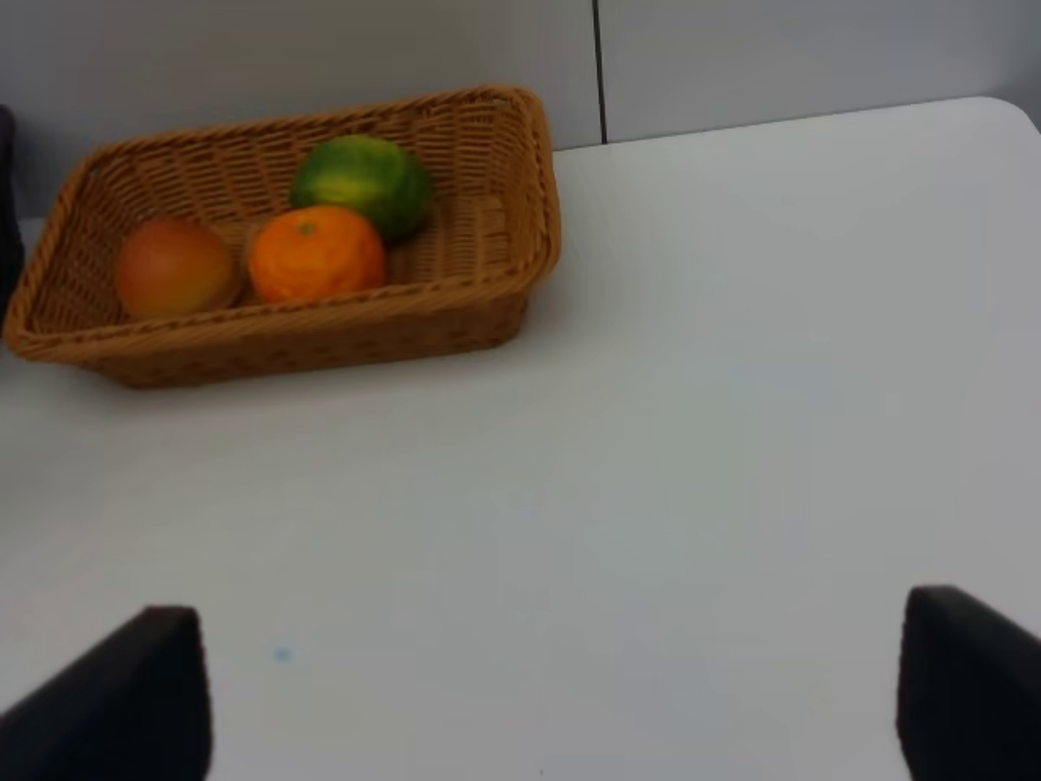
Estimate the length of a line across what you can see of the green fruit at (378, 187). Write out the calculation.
Actual size ≈ 7.6 cm
Opposite edges: (305, 160), (428, 207)
Size in pixels = √((428 - 305)² + (207 - 160)²) = 132 px
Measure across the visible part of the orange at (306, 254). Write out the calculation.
Actual size ≈ 7.1 cm
Opposite edges: (250, 266), (379, 240)
Size in pixels = √((379 - 250)² + (266 - 240)²) = 132 px
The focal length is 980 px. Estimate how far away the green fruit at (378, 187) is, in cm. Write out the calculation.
Depth = focal length · actual size / size in pixels = 980 · 7.6 / 132 = 56.4 cm
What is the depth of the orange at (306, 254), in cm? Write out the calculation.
Depth = focal length · actual size / size in pixels = 980 · 7.1 / 132 = 52.7 cm
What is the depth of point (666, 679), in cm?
40.3
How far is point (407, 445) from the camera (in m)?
0.510
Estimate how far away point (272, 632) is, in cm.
44.4
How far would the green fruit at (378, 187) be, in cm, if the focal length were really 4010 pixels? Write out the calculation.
Depth = focal length · actual size / size in pixels = 4010 · 7.6 / 132 = 230.9 cm
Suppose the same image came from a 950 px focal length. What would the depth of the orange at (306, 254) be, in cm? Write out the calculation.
Depth = focal length · actual size / size in pixels = 950 · 7.1 / 132 = 51.1 cm
